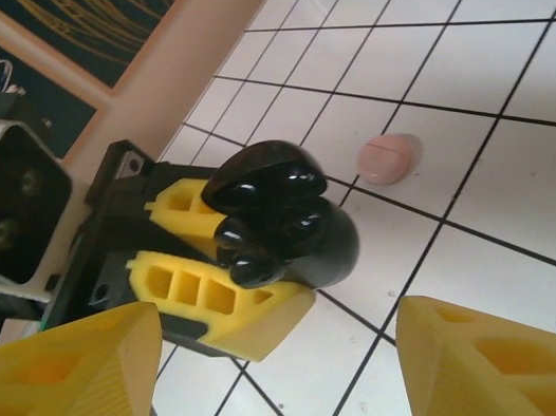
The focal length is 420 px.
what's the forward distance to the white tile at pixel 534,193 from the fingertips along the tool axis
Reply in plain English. 18.8 centimeters in the pointing direction.
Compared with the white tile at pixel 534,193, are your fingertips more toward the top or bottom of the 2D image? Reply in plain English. The fingertips are closer to the bottom edge than the white tile at pixel 534,193.
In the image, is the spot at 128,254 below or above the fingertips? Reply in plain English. In the image, the spot at 128,254 is above the fingertips.
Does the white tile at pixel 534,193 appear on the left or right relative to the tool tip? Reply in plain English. Going by the photo, right.
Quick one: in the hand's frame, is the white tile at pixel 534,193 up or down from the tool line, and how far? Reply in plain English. The gripper should go 7.6 centimeters down.
